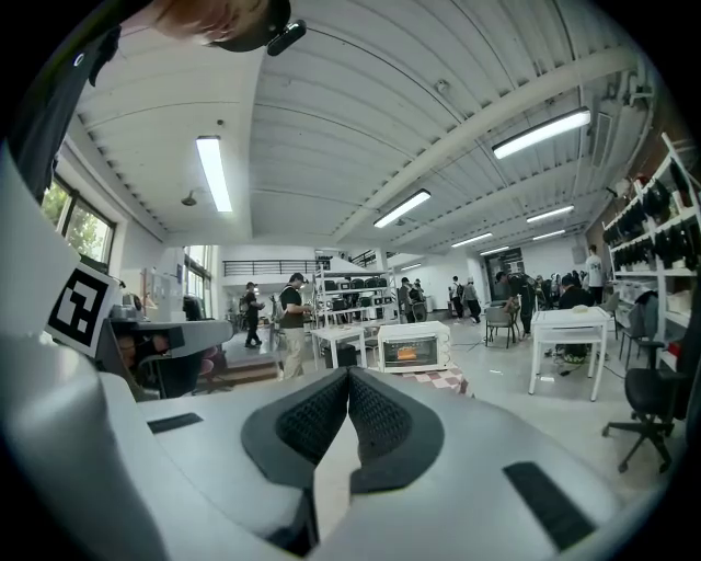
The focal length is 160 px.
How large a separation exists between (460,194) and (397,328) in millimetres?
3075

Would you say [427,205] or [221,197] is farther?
[427,205]

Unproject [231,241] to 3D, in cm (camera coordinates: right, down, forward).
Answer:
(-240.6, -87.6, 285.8)

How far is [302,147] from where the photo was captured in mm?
1489

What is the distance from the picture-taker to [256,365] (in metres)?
2.59

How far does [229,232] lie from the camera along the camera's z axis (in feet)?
9.21

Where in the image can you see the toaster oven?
[412, 346]

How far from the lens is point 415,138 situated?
1.45 meters

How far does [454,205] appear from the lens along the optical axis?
2.97m

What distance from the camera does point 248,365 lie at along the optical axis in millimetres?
2521

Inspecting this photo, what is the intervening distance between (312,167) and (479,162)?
239.3cm

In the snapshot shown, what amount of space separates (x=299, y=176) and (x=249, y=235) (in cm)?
172.9

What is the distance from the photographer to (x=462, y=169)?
74.75 inches

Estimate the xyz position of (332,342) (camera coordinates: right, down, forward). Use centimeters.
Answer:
(-24.8, 79.1, 218.2)

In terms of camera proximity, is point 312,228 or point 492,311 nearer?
point 492,311

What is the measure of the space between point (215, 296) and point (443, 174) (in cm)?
823.5

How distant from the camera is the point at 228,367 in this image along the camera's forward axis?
2320mm

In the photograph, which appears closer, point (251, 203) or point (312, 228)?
point (251, 203)
